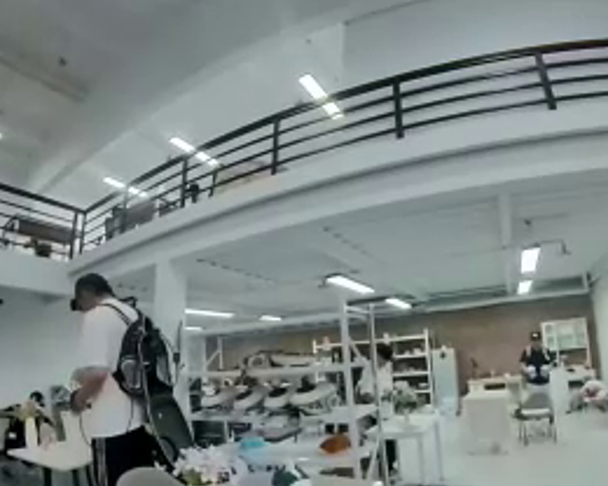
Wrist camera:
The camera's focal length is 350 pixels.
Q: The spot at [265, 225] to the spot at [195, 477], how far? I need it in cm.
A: My estimate is 241.9 cm.
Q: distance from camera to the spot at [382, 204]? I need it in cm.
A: Maybe 273.2 cm.
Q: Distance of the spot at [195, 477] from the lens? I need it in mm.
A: 1073 mm.
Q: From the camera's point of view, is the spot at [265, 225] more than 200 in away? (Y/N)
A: N.
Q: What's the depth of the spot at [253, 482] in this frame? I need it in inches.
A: I'd estimate 49.6 in.
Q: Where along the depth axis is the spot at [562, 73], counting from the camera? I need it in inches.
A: The spot at [562, 73] sits about 94.1 in away.
